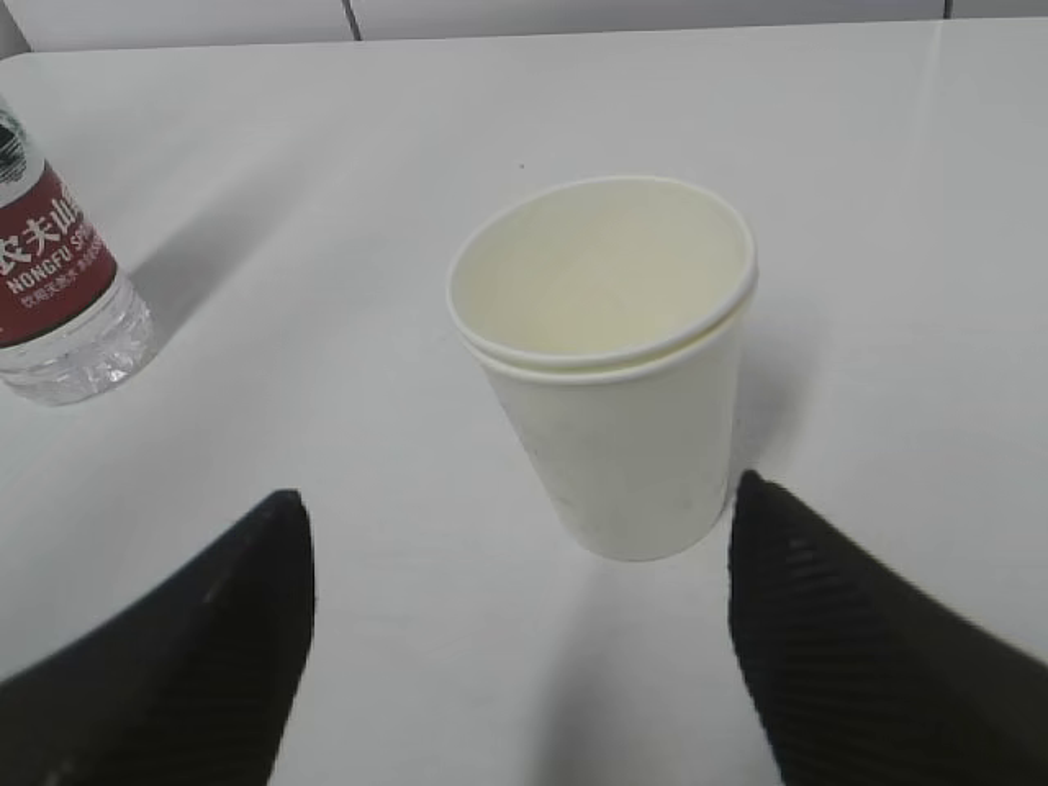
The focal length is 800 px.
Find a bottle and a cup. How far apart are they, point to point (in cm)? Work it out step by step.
Bottle: pixel (74, 318), depth: about 32.2 cm
Cup: pixel (598, 298), depth: about 21.9 cm
Offset across the image: about 20.0 cm
Depth offset = 32.2 - 21.9 = 10.3 cm
Straight-line distance = sqrt(offset across the image^2 + depth offset^2) = sqrt(20.0^2 + 10.3^2) = 22.5 cm
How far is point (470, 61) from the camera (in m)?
0.54
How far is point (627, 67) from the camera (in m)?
0.48
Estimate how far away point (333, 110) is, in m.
0.53
